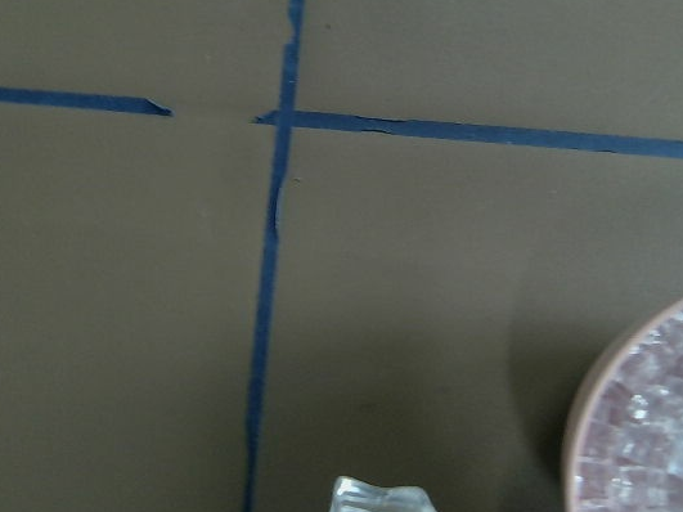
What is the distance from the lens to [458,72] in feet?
1.19

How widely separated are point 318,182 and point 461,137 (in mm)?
90

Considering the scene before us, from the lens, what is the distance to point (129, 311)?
381 millimetres

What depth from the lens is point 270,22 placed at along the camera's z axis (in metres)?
0.37

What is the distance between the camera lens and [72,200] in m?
0.39

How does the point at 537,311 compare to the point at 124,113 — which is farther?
the point at 124,113

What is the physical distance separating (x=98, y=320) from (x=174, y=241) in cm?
7.4

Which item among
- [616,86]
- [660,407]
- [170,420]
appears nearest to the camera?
[660,407]

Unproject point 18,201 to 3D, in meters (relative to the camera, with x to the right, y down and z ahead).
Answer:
(-0.215, -0.036, 0.391)

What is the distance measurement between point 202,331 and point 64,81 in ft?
0.62

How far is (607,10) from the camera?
35.3 cm

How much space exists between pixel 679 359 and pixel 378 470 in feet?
0.58

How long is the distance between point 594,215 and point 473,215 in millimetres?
69

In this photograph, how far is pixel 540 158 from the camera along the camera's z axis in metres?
0.36

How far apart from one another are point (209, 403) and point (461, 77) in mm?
255

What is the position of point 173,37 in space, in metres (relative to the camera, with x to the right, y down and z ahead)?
(-0.108, -0.139, 0.380)

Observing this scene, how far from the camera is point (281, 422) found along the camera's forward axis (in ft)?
1.22

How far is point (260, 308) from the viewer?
0.37 m

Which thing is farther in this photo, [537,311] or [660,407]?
[537,311]

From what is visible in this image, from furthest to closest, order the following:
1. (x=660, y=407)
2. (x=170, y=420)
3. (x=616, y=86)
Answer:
(x=170, y=420)
(x=616, y=86)
(x=660, y=407)

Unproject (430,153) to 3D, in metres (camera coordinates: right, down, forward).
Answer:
(0.053, -0.062, 0.363)

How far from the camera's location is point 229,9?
0.38 m

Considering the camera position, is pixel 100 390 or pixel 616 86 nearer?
pixel 616 86
